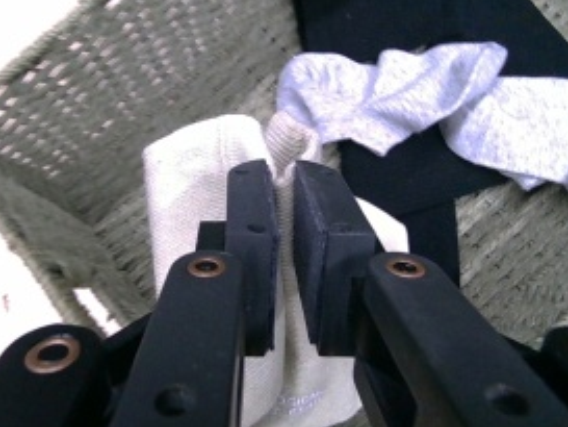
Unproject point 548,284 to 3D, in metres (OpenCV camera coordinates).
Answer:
(0.150, 0.040, 0.270)

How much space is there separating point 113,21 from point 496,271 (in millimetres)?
265

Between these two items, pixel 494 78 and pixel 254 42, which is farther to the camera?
pixel 254 42

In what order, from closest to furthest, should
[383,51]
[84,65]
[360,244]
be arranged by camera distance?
[360,244] → [84,65] → [383,51]

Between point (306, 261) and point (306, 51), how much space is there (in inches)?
9.51

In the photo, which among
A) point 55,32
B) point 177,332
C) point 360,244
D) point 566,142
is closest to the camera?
point 177,332

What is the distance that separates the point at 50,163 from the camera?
0.269 m

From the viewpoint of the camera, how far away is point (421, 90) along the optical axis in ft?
0.916

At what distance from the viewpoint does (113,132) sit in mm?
296

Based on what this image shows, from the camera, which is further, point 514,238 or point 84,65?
point 514,238

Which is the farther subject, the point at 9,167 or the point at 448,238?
the point at 448,238

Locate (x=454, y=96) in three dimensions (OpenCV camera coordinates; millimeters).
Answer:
(99, -68, 269)

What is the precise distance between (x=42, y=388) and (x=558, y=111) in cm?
31.4

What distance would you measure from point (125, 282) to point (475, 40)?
0.275 metres

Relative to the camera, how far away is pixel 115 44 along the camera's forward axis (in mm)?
234

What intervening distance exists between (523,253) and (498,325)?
0.048 m

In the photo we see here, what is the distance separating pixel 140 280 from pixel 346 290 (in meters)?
0.232

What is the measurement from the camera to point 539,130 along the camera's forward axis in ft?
0.901

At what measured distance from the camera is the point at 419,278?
7.5 centimetres

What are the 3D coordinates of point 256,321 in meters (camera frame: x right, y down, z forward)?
(-0.005, 0.020, 0.085)

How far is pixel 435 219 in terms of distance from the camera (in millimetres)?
284

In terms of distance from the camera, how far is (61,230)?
0.238 metres

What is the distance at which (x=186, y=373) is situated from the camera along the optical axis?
5.4cm
